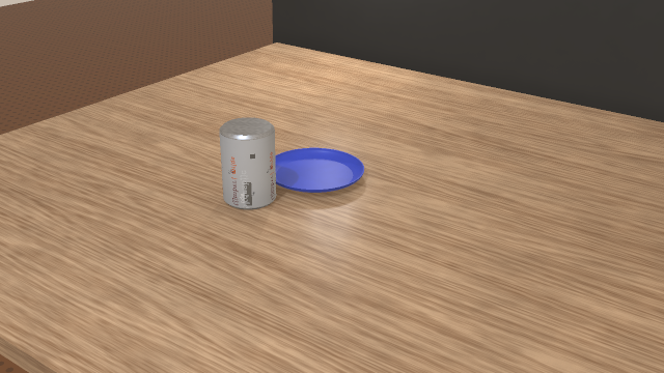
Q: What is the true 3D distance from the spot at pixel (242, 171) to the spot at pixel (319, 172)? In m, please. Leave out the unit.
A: 0.17
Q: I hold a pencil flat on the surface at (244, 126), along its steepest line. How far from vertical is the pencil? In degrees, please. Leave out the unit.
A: 90
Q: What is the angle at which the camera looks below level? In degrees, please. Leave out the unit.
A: 26
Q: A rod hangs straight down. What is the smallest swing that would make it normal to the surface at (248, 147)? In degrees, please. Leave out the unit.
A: 90
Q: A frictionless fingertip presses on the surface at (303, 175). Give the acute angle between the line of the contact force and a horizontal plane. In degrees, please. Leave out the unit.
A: 90
